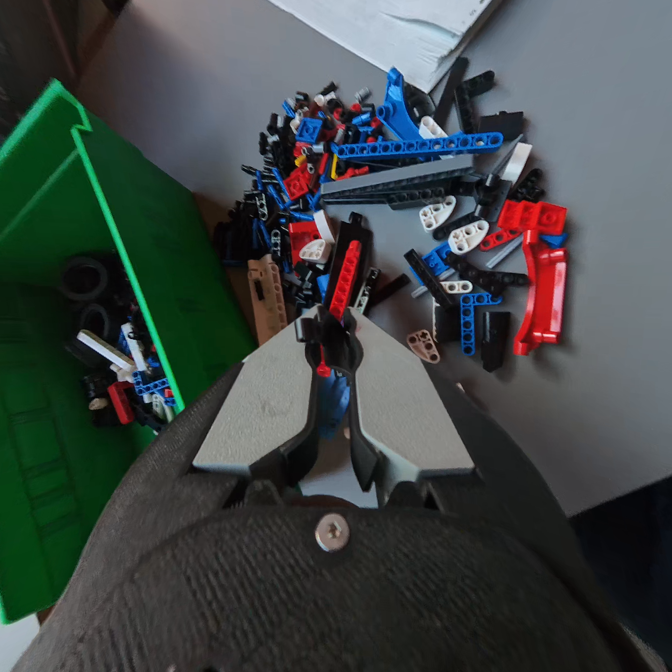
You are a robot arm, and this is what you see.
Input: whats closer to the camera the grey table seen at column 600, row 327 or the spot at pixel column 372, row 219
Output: The grey table seen at column 600, row 327
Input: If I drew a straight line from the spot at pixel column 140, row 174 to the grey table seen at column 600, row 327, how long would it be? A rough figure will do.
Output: About 31 cm
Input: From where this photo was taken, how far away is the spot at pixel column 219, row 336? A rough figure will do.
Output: About 19 cm
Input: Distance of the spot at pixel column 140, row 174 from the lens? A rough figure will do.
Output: About 20 cm
